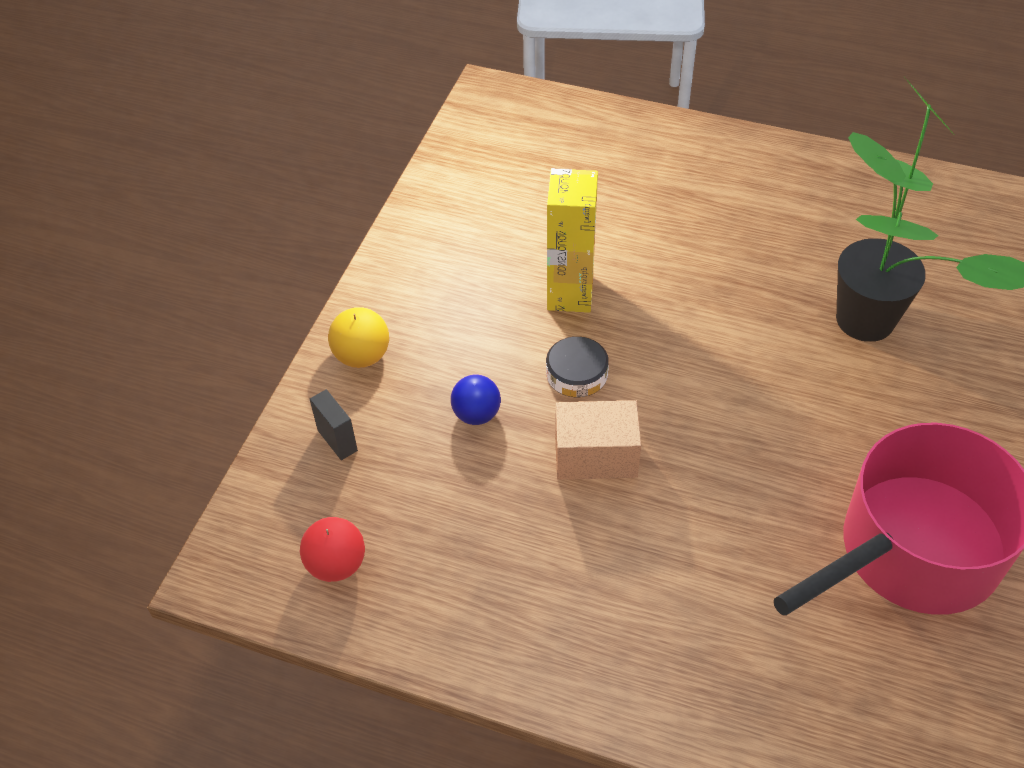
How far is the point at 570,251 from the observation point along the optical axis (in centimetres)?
161.7

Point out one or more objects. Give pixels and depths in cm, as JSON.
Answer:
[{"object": "pot", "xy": [932, 516], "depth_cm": 149.0}, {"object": "ball", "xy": [475, 399], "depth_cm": 154.7}]

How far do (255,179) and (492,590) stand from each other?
2007 mm

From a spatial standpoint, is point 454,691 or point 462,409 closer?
point 454,691

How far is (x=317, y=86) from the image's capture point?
3400 millimetres

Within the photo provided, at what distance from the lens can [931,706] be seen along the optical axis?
134.5cm

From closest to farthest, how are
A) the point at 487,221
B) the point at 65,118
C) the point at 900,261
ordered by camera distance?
the point at 900,261
the point at 487,221
the point at 65,118

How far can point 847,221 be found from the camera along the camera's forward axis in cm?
181.4

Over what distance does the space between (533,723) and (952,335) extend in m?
0.81

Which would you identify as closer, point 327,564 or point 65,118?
point 327,564

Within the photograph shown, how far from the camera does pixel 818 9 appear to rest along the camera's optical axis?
3569 millimetres

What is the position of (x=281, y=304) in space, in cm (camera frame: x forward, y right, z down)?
(289.6, -55.8, -19.2)

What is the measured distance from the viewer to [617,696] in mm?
1360

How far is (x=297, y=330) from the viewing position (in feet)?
9.33

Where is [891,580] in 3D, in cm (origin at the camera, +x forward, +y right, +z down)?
(139.3, 44.2, 22.9)

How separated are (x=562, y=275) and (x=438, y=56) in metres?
2.00

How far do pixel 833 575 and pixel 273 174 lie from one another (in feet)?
7.39

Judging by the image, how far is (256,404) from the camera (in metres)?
2.71
